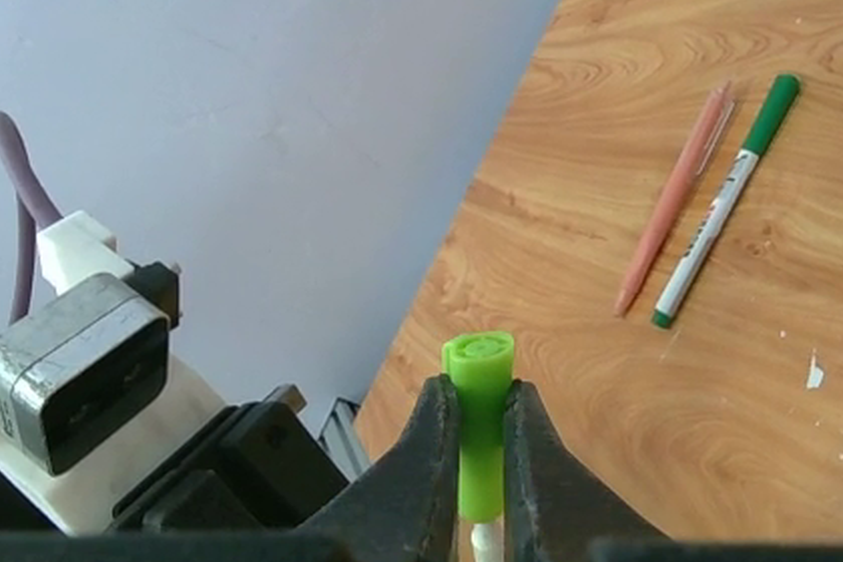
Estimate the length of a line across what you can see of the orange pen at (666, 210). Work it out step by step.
Actual size ≈ 14.3 cm
Edges: (615, 314), (731, 82)
Size in pixels = √((731 − 615)² + (314 − 82)²) = 259 px
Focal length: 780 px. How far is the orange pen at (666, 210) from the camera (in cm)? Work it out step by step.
Depth = focal length × actual size ÷ size in pixels = 780 × 14.3 ÷ 259 = 43.1 cm
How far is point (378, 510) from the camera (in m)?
0.085
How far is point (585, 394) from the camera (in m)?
0.446
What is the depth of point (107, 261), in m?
0.223
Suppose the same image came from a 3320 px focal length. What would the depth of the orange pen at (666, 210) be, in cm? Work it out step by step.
Depth = focal length × actual size ÷ size in pixels = 3320 × 14.3 ÷ 259 = 183.3 cm
